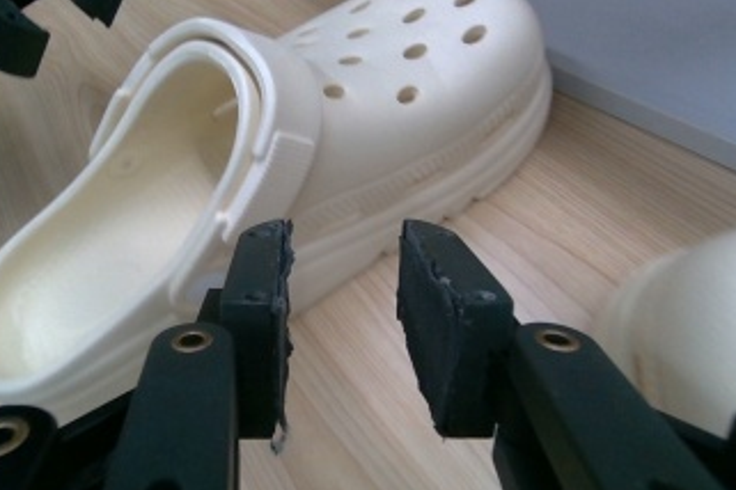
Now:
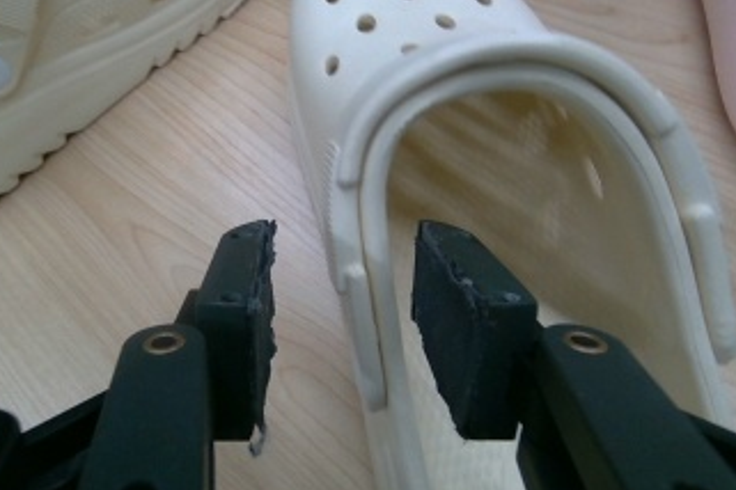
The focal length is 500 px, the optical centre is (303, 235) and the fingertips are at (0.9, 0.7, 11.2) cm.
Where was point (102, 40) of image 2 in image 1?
[336, 234]
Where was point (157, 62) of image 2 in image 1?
[386, 250]
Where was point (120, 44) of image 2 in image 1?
[359, 234]
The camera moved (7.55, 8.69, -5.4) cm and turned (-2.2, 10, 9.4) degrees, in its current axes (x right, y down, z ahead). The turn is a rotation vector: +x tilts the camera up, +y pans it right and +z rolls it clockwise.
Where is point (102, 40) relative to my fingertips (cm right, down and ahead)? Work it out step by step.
Match in image 1: (336, 234)
Lens distortion: small
With the camera's turn undone = (336, 234) rotated by (2.2, -10, -9.4) degrees = (247, 217)
Disparity in y = 217 − 40 = 177 px
Pixels from centre = 217 − 235 = -18 px
Depth = (focal length × move down − pixels from centre × move ahead) / disparity = (500 × 8.69 − (-18) × (-5.4)) / 177 = (4345 − 97.2) / 177 = 4247.8 / 177 = 24.0 cm
Right of the camera ≈ -9.8 cm
Down from the camera ≈ -9.5 cm
From the fingertips = (right, down, depth) − fingertips = (-9.8, -9.5, 24.0) − (0.9, 0.7, 11.2) = (-10.7, -10.2, 12.8) cm
Between the fingers? no
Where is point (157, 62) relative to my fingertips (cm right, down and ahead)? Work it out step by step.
Match in image 1: (386, 250)
Lens distortion: small
With the camera's turn undone = (386, 250) rotated by (2.2, -10, -9.4) degrees = (298, 224)
Disparity in y = 224 − 62 = 162 px
Pixels from centre = 224 − 235 = -11 px
Depth = (focal length × move down − pixels from centre × move ahead) / disparity = (500 × 8.69 − (-11) × (-5.4)) / 162 = (4345 − 59.4) / 162 = 4285.6 / 162 = 26.5 cm
Right of the camera = (x − centre x) × depth / focal length = (157 − 303) × 26.5 / 500 = -7.7 cm
Down from the camera = (y − centre y) × depth / focal length = (62 − 235) × 26.5 / 500 = -9.2 cm
From the fingertips = (right, down, depth) − fingertips = (-7.7, -9.2, 26.5) − (0.9, 0.7, 11.2) = (-8.6, -9.9, 15.3) cm
Between the fingers? no
